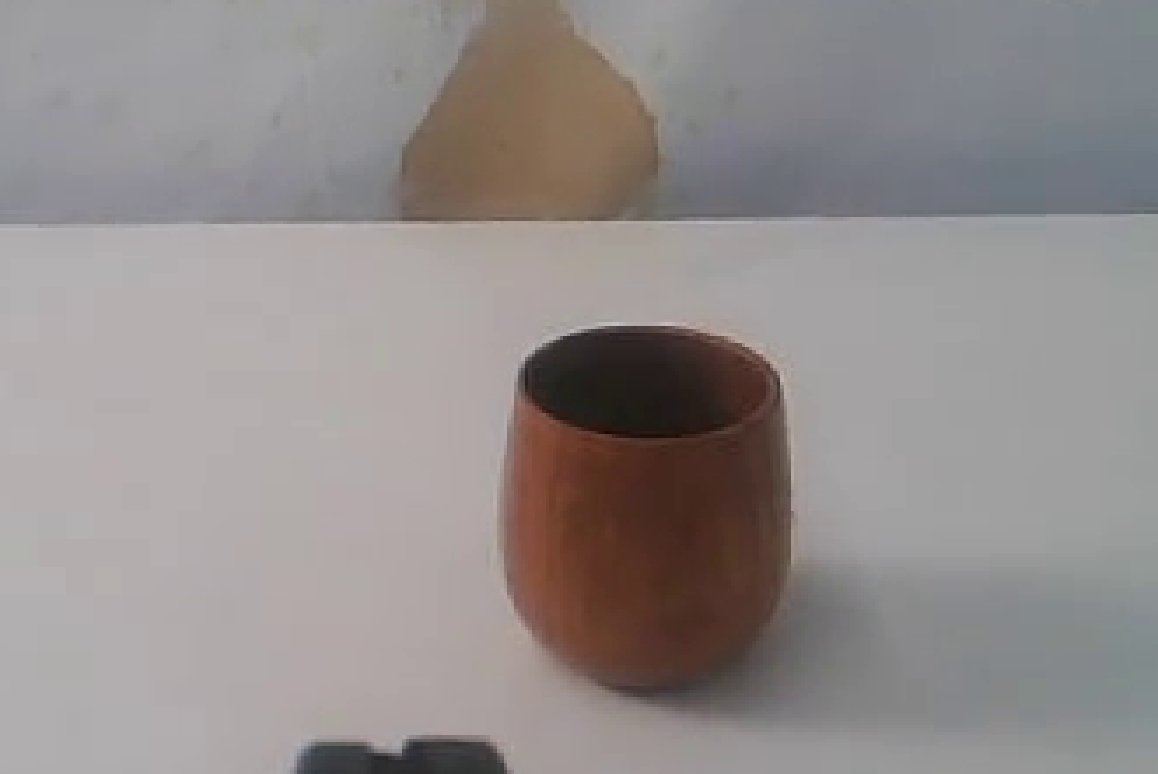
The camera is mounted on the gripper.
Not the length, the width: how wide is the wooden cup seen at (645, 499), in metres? 0.071m
